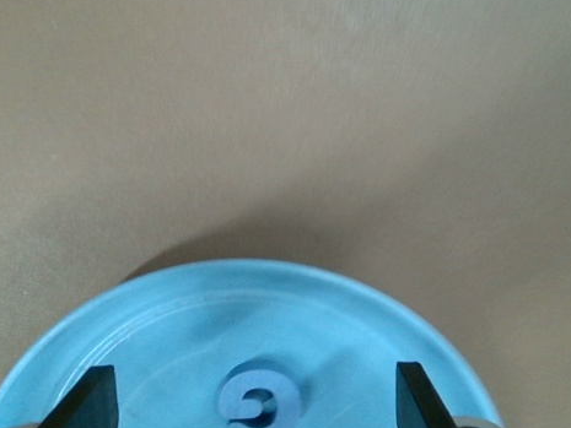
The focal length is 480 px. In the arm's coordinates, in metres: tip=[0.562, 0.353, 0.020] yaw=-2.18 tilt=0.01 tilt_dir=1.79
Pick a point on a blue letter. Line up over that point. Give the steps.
Blue letter: pixel (262, 404)
Spot straight below the gripper: (259, 348)
Offset right in the picture ≈ 0.001 m
Offset up in the picture ≈ -0.020 m
Picture right, in the arm's axes = (cos(yaw), sin(yaw)) = (cos(-2.18), sin(-2.18)) = (-0.572, -0.820)
Picture up, in the arm's axes = (-sin(yaw), cos(yaw)) = (0.820, -0.572)
Move = offset right × picture right + offset up × picture up = 0.001 × (-0.572, -0.820) + (-0.020) × (0.820, -0.572) = (-0.017, 0.011) m
Target = tip + move = (0.562, 0.353) + (-0.017, 0.011) = (0.545, 0.364) m
Length of the move = √((-0.017)² + 0.011²) = 0.02025 m
Already lined up (within 0.02 m)? 0.02025 ≥ 0.02, so no
